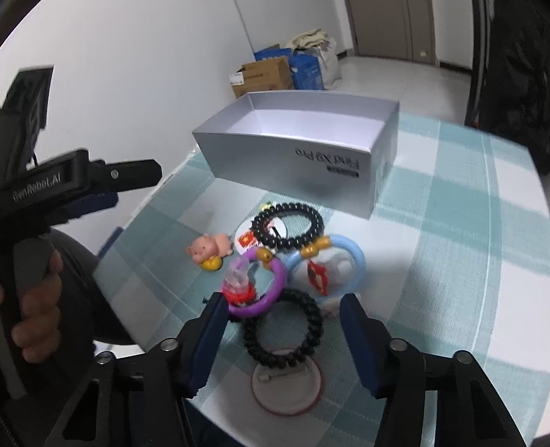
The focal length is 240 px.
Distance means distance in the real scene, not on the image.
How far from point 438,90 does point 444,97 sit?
129 millimetres

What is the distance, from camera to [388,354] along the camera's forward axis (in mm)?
65

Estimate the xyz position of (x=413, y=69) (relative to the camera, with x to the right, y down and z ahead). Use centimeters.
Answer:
(117.8, -136.7, 148.2)

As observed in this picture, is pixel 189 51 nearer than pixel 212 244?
No

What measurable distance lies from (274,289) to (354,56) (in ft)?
8.697

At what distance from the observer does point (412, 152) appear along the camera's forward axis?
21.3cm

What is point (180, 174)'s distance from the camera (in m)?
0.295

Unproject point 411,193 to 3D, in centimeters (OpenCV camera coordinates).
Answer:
(11.7, -2.7, 18.0)

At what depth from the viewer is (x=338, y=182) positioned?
164 millimetres

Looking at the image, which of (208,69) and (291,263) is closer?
(291,263)

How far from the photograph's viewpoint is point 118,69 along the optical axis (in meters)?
0.617

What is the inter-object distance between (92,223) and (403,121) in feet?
3.447

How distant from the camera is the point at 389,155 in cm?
17.9

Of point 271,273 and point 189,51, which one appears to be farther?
point 189,51

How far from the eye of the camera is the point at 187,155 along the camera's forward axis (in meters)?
1.046

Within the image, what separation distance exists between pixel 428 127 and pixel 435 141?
0.034 meters

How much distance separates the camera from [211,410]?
0.363ft

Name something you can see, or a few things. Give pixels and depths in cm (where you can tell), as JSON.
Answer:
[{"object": "blue ring", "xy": [350, 265]}, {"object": "round badge", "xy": [288, 386], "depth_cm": 11.2}, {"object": "black bead bracelet", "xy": [288, 225]}, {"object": "purple ring", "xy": [268, 288]}, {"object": "black coil hair tie", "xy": [283, 330]}, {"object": "open silver box", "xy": [298, 153], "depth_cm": 16.5}]
